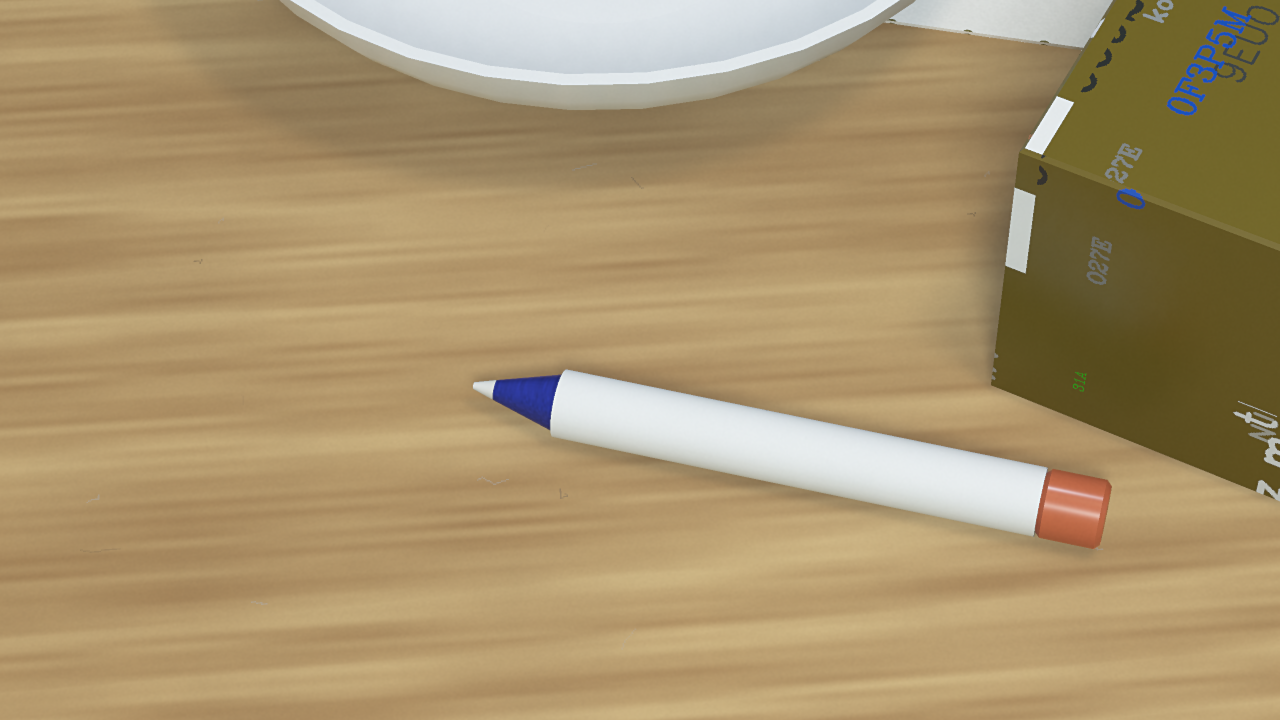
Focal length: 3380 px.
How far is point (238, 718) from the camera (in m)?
0.630
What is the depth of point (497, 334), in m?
0.686
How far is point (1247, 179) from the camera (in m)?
0.615
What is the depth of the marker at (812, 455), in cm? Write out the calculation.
True span ≈ 12.6 cm
Opposite edges: (473, 386), (1106, 515)
Span in the image = √((1106 - 473)² + (515 - 386)²) = 646 px
Distance from the camera = focal length × true span / span in the image = 3380 × 12.6 / 646 = 65.9 cm
